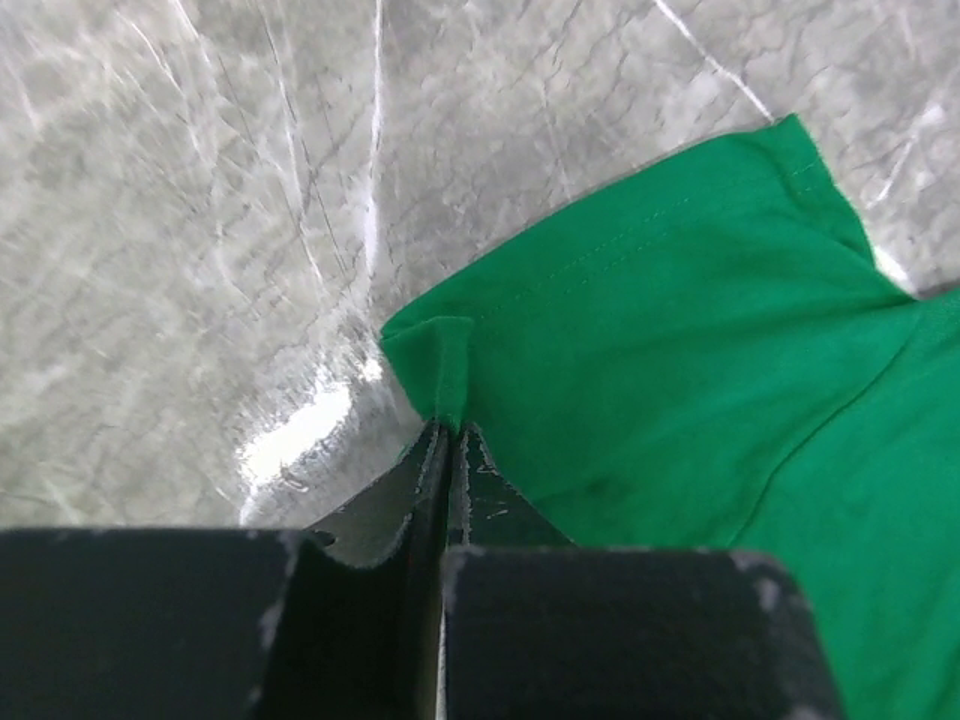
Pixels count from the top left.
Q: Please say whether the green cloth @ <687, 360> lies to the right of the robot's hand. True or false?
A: true
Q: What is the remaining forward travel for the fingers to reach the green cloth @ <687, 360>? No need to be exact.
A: around 3 cm
